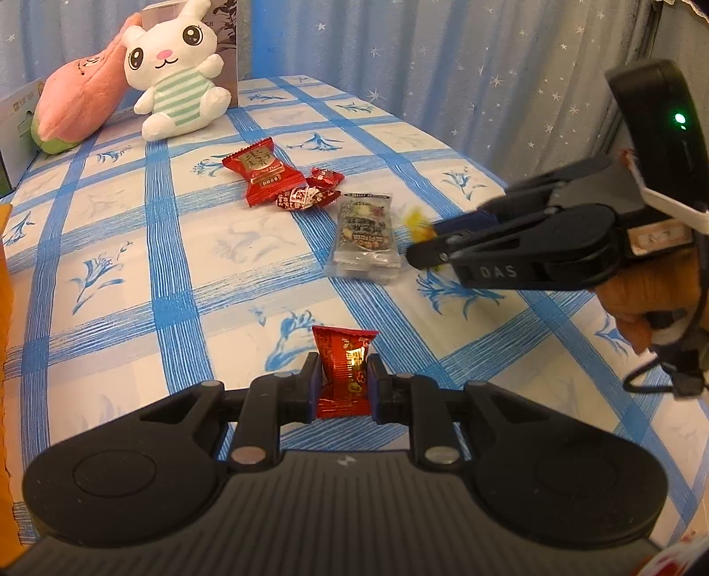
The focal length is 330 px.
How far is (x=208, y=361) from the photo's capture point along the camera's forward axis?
0.553ft

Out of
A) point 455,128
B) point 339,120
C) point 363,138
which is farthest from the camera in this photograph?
point 455,128

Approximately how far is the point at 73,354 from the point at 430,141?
17.15 inches

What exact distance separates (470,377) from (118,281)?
243 millimetres

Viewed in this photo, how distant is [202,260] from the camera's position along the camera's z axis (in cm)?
21.8

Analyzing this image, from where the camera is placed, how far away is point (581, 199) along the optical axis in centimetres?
13.2

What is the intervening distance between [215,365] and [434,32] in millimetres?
748

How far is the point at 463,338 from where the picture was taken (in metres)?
0.196

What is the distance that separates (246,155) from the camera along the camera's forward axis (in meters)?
0.266

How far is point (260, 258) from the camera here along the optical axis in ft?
0.740

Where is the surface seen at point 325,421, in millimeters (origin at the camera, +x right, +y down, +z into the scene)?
(-10, 69, 152)

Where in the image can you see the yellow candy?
(419,222)

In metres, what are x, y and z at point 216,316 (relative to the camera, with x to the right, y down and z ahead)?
(-0.078, 0.022, 0.189)

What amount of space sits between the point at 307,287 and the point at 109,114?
0.451 metres

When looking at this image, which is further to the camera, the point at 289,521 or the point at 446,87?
the point at 446,87

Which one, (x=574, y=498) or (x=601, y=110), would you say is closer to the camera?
(x=574, y=498)

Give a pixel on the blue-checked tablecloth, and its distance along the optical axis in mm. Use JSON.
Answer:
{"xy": [177, 275], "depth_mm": 207}

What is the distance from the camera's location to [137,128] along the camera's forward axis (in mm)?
372

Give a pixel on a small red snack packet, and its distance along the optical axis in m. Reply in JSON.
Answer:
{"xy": [344, 370], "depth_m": 0.147}

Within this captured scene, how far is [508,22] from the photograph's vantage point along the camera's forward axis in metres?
0.584
